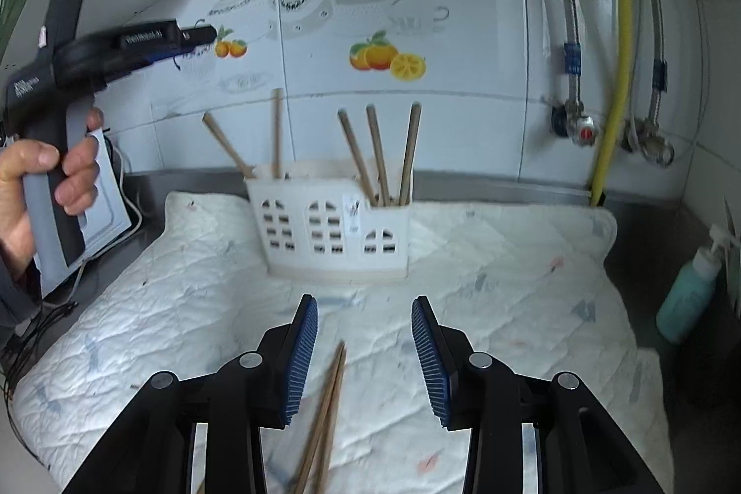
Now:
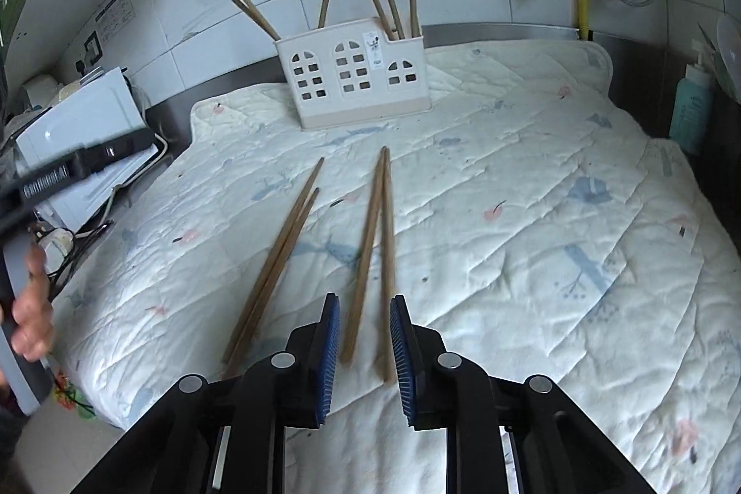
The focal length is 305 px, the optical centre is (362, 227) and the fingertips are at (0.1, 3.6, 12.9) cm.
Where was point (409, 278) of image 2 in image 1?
out of view
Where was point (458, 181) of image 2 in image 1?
[405, 412]
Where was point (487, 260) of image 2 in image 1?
out of view
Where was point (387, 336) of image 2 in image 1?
out of view
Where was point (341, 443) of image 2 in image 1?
out of view
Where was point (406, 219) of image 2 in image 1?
[343, 452]
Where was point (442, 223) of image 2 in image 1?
[375, 466]
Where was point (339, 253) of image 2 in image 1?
[277, 474]
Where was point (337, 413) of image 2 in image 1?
out of view
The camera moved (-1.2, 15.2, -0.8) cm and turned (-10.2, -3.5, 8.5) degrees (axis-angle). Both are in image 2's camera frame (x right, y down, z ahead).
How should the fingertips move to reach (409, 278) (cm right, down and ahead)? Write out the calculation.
Same point in image 1: out of view, so can't triangulate
Depth ≈ 19.0 cm
Right of the camera = (x - centre x) * depth / focal length = (409 - 362) * 19.0 / 305 = 2.9 cm
Down from the camera = (y - centre y) * depth / focal length = (278 - 227) * 19.0 / 305 = 3.2 cm
Offset = (right, down, depth) - fingertips = (2.9, 3.2, 19.0) - (0.1, 3.6, 12.9) = (2.8, -0.4, 6.1) cm
Between the fingers? no
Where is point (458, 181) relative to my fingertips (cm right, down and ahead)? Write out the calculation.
Same point in image 1: (405, 412)
Lens distortion: too large to triangulate
Depth ≈ 25.7 cm
Right of the camera ≈ 8.5 cm
Down from the camera ≈ -4.0 cm
Offset = (right, down, depth) - fingertips = (8.5, -4.0, 25.7) - (0.1, 3.6, 12.9) = (8.4, -7.6, 12.8) cm
Between the fingers? no
